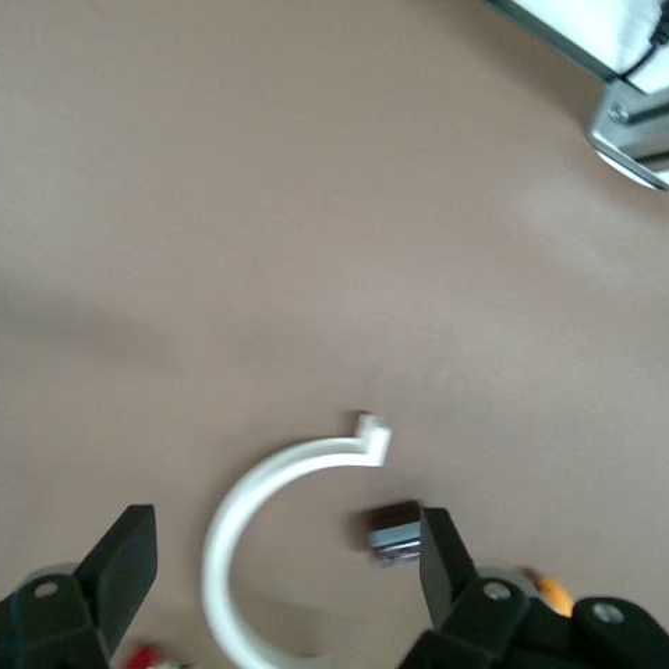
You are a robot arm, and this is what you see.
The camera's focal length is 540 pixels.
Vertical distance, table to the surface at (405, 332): 0.000 meters
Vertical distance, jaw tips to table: 0.174 meters
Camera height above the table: 0.326 meters
